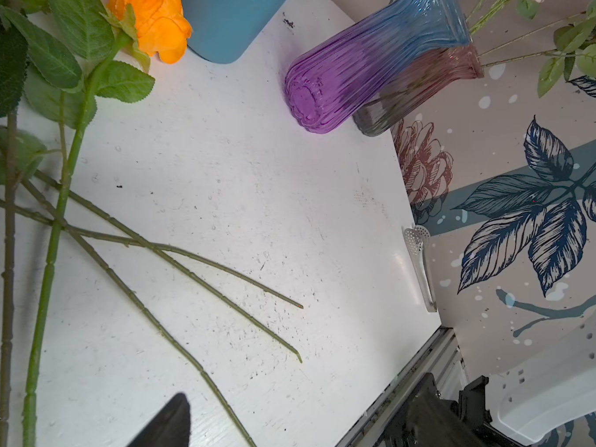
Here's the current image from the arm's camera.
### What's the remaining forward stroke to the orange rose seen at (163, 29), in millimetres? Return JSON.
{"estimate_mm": 236}

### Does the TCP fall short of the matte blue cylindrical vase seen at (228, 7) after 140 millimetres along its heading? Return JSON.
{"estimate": true}

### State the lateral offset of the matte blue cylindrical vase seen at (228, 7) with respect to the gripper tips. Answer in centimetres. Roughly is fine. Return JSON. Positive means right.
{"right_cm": -6}

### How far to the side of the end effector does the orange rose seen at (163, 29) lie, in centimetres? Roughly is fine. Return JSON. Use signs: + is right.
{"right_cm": -11}

